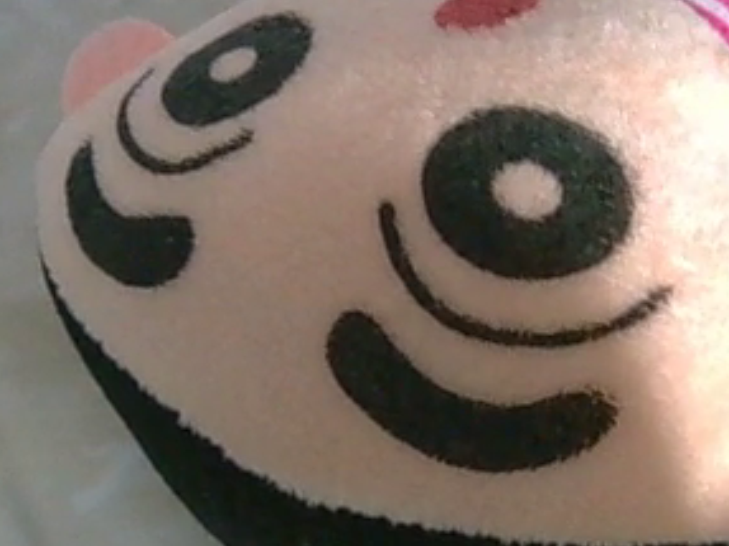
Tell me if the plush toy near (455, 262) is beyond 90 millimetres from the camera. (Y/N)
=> Y
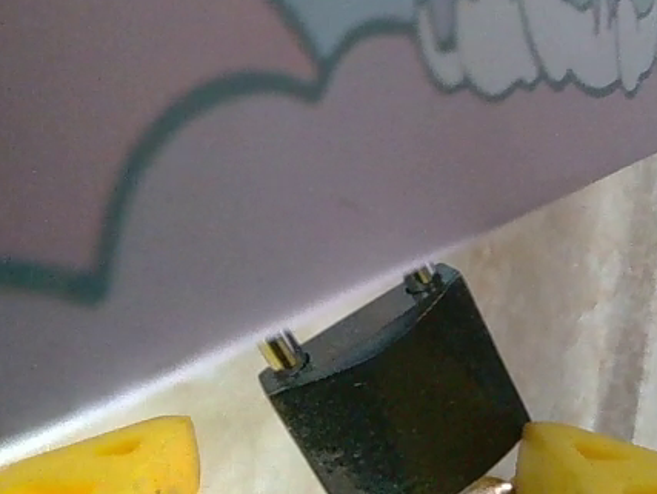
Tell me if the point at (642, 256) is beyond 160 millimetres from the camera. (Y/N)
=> Y
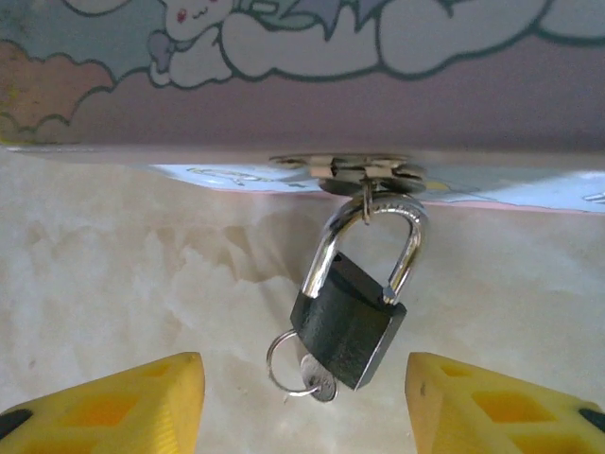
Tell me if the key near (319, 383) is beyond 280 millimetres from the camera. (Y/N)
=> N
